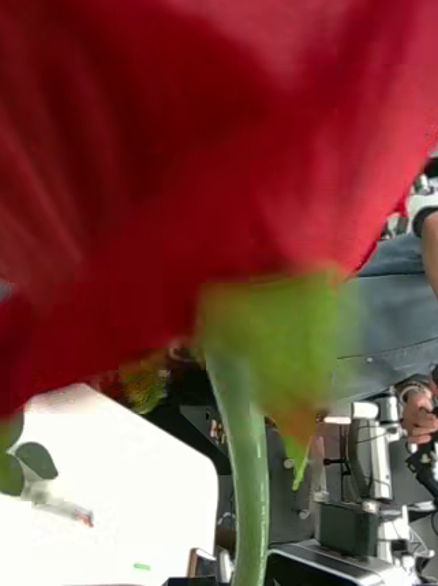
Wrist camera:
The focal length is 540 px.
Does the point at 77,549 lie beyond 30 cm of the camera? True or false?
True
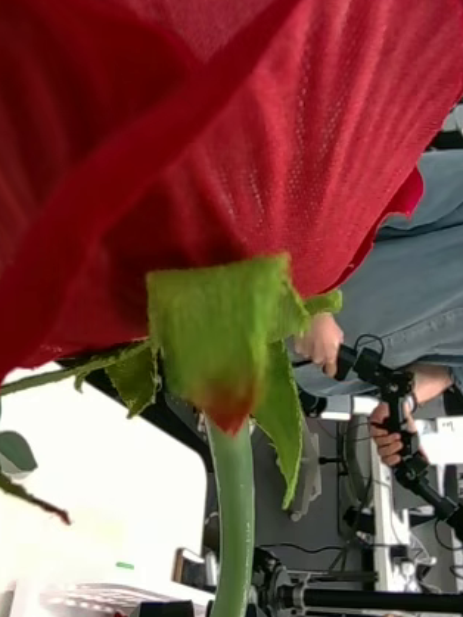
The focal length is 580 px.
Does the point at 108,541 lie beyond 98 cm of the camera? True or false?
False
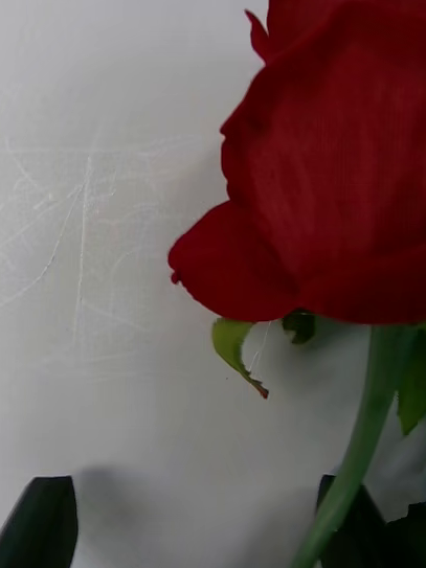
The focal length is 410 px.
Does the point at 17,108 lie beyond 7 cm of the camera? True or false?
True
